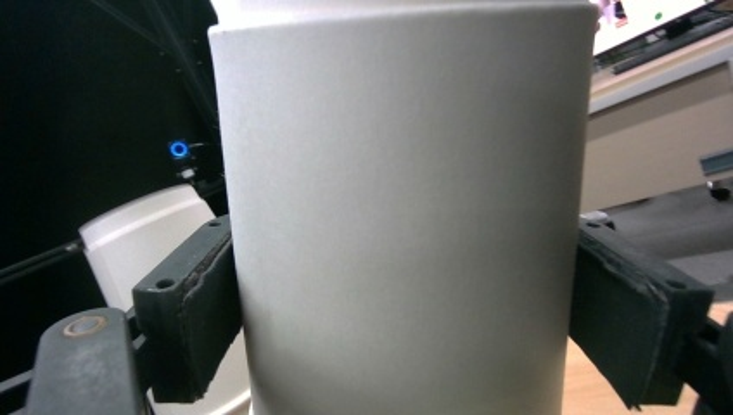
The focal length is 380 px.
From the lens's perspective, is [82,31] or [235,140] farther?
[82,31]

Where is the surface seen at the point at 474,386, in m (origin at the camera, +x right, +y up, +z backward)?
(0.019, -0.031, -0.064)

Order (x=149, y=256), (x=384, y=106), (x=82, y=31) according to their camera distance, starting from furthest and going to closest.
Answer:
(x=82, y=31) > (x=149, y=256) > (x=384, y=106)

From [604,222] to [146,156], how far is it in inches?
79.10

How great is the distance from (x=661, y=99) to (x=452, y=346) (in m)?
1.456

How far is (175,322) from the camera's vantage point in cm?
6.1

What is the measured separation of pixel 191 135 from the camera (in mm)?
1563

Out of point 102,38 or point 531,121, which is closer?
point 531,121

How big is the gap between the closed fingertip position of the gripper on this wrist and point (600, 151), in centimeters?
144.2

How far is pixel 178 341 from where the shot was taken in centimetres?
6.2

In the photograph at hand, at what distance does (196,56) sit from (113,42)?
0.991 feet

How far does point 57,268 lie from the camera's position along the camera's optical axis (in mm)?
1071

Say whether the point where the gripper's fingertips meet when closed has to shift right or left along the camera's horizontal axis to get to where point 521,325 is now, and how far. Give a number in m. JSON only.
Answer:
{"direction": "right", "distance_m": 0.018}

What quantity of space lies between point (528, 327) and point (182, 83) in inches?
70.91

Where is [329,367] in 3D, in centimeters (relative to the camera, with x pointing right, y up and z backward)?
(-0.6, -2.7, -6.3)

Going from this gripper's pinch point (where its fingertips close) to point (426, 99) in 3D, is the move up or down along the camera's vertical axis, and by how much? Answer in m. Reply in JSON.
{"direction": "up", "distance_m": 0.021}

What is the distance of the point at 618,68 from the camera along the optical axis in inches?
52.01

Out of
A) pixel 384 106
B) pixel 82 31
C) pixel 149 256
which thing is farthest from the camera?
pixel 82 31

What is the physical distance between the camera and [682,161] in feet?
3.921

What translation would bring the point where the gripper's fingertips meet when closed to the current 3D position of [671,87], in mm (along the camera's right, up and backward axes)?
(916, 369, -1014)

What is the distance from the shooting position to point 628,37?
139.5cm

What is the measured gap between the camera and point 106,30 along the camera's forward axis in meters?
1.401

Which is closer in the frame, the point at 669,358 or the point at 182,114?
the point at 669,358

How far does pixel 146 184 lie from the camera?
1.377m

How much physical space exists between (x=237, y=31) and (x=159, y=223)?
15.9 cm

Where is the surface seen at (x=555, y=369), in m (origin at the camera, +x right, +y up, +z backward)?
(0.038, -0.033, -0.075)

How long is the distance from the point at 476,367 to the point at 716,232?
6.244 feet
